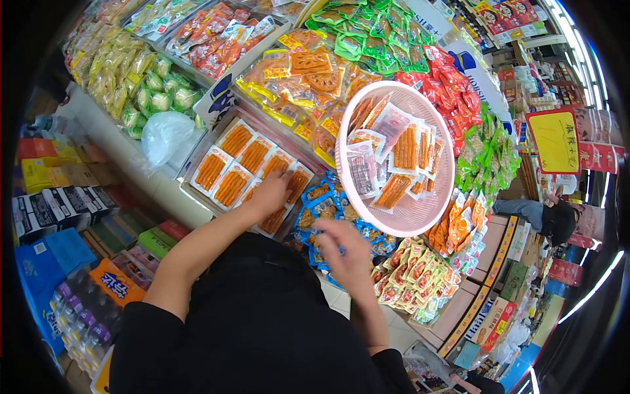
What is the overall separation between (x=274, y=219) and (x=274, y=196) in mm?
151

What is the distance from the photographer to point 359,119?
0.360 m

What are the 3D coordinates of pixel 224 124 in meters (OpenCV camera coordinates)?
(-0.255, -0.209, 0.451)

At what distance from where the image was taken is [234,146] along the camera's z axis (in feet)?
1.559

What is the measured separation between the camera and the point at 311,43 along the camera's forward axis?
34.7 centimetres

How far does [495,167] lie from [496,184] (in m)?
0.095

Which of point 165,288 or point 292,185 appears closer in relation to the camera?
point 165,288

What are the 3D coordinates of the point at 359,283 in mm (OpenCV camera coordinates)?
(55, 116, 284)

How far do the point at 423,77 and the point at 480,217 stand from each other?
49.6 centimetres

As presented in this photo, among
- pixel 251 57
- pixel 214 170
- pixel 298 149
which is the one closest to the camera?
pixel 251 57

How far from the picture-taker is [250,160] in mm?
499

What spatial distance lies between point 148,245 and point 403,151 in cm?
113.4

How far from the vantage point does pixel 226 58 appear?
0.343 metres

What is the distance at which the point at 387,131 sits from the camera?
37.4cm

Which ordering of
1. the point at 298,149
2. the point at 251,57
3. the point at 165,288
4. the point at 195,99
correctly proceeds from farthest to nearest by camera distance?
the point at 298,149 > the point at 195,99 > the point at 251,57 > the point at 165,288

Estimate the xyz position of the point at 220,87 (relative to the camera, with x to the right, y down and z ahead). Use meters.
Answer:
(-0.205, -0.236, 0.316)

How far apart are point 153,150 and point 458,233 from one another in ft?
2.909

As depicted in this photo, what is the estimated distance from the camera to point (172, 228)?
102.7 cm

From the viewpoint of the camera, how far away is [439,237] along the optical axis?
1.790ft

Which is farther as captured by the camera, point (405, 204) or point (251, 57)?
point (405, 204)

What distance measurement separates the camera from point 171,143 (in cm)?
36.2

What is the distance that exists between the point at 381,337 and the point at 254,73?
2.001 feet

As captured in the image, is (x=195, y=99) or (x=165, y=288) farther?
(x=195, y=99)
